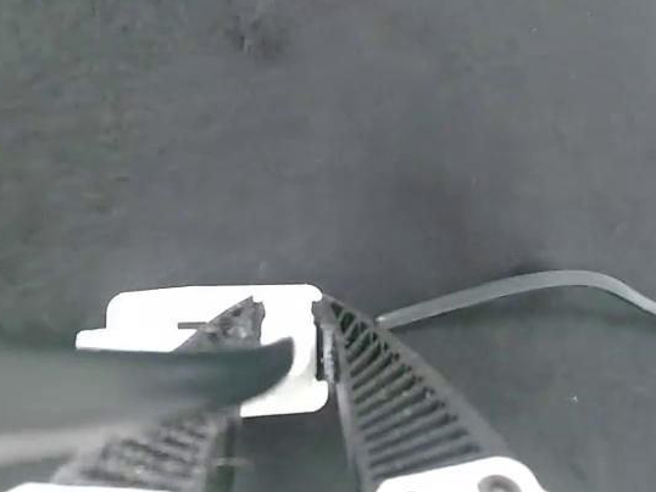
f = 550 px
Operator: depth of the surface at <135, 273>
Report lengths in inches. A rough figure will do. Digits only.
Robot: 6
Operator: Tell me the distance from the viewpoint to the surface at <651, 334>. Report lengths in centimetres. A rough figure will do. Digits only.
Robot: 21
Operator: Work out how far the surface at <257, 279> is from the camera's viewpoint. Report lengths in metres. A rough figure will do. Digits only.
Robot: 0.16
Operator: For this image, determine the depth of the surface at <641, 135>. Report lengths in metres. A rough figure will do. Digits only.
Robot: 0.23
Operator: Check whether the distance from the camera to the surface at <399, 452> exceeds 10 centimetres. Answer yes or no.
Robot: No
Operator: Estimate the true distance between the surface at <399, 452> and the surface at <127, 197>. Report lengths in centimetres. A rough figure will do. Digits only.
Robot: 10
